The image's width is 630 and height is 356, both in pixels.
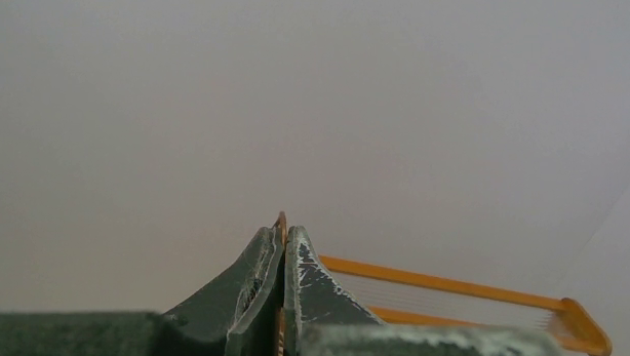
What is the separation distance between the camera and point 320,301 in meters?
0.08

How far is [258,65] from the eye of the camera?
0.58 m

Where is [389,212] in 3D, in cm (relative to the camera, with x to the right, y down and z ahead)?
(12.5, 5.8, 75.0)

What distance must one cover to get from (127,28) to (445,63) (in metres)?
0.43

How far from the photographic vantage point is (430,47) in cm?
60.6

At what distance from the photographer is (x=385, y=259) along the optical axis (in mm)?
804

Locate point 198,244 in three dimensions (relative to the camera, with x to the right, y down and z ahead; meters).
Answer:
(-0.189, 0.107, 0.715)

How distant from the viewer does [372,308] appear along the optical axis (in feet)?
1.99

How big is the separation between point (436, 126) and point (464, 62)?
10.4cm

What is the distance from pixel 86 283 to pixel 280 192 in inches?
13.87

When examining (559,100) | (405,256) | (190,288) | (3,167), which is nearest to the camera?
(3,167)

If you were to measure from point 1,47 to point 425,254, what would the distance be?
71.9 centimetres

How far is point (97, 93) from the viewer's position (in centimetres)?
56.3

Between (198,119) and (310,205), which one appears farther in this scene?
(310,205)

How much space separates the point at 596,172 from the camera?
790 millimetres

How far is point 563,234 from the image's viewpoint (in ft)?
2.82

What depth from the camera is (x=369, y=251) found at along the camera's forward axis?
79.0 centimetres

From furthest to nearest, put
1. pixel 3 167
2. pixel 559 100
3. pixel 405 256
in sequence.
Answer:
pixel 405 256, pixel 559 100, pixel 3 167

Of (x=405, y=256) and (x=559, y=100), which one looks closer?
(x=559, y=100)

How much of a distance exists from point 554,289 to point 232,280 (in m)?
1.02

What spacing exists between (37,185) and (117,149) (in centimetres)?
12.8

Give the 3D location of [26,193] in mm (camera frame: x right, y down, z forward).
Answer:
(-412, 22, 617)

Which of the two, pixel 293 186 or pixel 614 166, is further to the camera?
pixel 614 166
